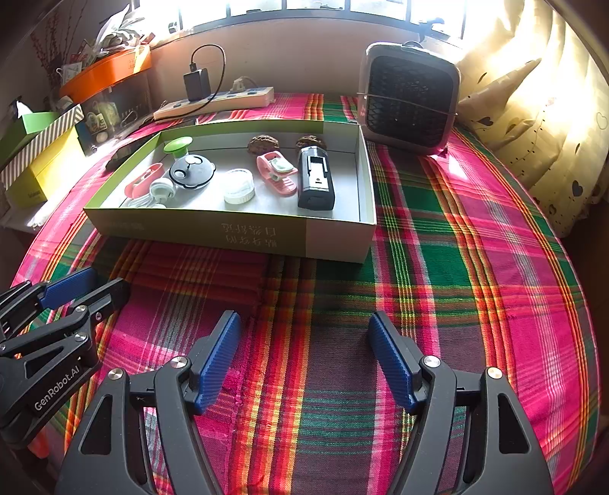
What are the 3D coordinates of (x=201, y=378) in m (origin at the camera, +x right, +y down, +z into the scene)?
(-0.034, 0.042, 0.066)

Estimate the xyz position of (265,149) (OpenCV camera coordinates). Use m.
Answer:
(-0.034, -0.099, 0.201)

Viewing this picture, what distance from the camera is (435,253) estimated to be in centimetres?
15.3

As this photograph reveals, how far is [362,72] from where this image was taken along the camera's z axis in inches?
7.99

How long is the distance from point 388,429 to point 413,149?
278mm

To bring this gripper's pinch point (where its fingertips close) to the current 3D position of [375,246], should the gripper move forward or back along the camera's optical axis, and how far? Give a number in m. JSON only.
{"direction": "forward", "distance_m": 0.028}

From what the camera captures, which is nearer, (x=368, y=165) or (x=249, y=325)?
(x=249, y=325)

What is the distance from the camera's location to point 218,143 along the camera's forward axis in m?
0.235

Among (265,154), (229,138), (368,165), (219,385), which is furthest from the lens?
(229,138)

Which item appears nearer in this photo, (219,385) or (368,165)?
(219,385)

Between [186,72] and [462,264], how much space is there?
707 mm

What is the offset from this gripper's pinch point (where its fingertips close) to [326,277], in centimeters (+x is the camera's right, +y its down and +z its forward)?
(1.3, -2.3, 1.3)

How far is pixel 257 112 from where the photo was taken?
1.117 ft

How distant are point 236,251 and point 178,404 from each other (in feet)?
0.369

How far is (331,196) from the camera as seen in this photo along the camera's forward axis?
0.165 m

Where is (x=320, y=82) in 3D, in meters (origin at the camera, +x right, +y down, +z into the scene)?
(0.041, -0.402, 0.434)

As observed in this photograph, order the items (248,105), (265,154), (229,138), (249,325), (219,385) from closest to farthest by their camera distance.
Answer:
(219,385)
(249,325)
(265,154)
(229,138)
(248,105)

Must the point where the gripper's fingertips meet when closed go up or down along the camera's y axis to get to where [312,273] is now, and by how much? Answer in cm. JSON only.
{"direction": "up", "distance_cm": 2.6}

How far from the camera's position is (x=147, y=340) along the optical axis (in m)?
0.113

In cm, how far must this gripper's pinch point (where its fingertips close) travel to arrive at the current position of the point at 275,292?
2.3

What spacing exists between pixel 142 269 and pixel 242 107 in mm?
353

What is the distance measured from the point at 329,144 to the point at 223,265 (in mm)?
166

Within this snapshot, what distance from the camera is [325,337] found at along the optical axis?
0.119 m

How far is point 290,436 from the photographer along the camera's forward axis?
0.087 meters

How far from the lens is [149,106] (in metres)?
0.453
